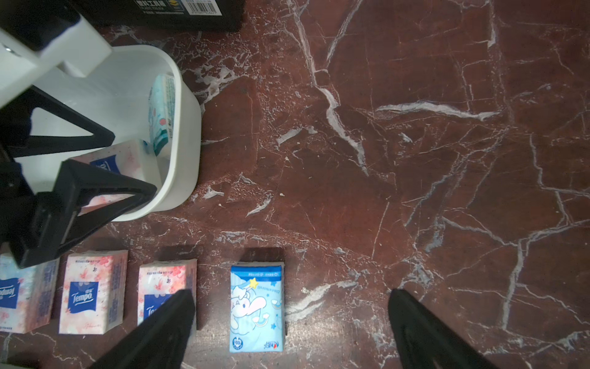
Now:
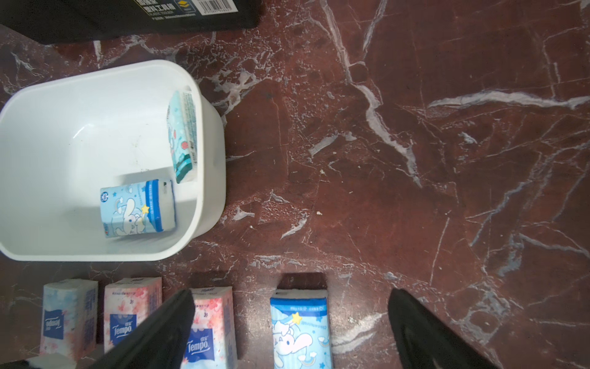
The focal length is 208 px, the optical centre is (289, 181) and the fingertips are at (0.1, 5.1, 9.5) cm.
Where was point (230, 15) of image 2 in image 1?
[214, 18]
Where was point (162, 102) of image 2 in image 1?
[146, 85]
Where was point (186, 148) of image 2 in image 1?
[163, 124]
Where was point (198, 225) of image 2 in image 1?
[168, 191]
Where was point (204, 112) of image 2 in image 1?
[183, 95]
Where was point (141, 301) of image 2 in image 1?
[105, 269]
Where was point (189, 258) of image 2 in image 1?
[157, 233]
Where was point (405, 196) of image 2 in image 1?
[354, 183]
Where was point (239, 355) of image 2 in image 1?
[199, 325]
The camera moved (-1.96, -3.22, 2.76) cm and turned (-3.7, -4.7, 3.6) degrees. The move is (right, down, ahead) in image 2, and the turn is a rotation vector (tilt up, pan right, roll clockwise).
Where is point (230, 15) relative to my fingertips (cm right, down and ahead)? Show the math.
Match in image 1: (214, 18)
Lens distortion: small, but non-square pixels can throw off triangulation
Depth by eye ~ 22.0 cm
Right of the camera ~ -6.4 cm
Down from the camera ~ -16.4 cm
From the fingertips = (right, down, depth) - fingertips = (-6.4, -16.4, 22.0) - (0.1, 5.1, 9.5) = (-6.5, -21.5, 12.5) cm
Between the fingers? no
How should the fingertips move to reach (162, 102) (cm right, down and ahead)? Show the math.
Match in image 1: (146, 85)
Lens distortion: small, but non-square pixels can throw off triangulation
Depth by eye ~ 23.8 cm
Right of the camera ~ -14.6 cm
Down from the camera ~ -8.5 cm
From the fingertips = (right, down, depth) - fingertips = (-14.6, -8.5, 23.8) - (0.1, 5.1, 9.5) = (-14.7, -13.6, 14.3) cm
Between the fingers? no
